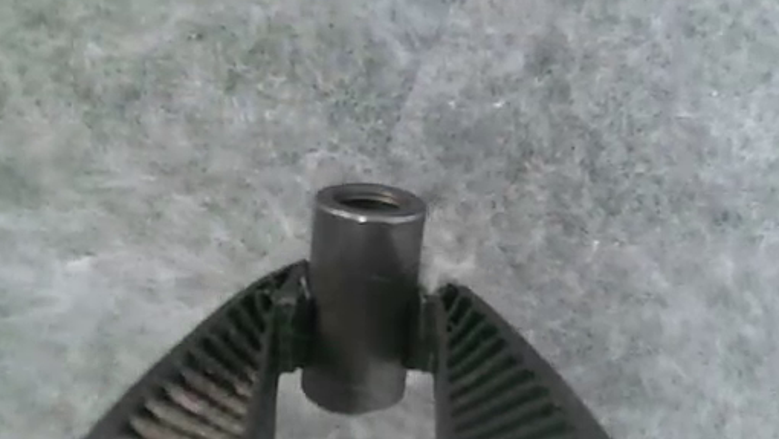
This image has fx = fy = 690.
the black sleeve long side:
1.6 in
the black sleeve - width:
0.8 in
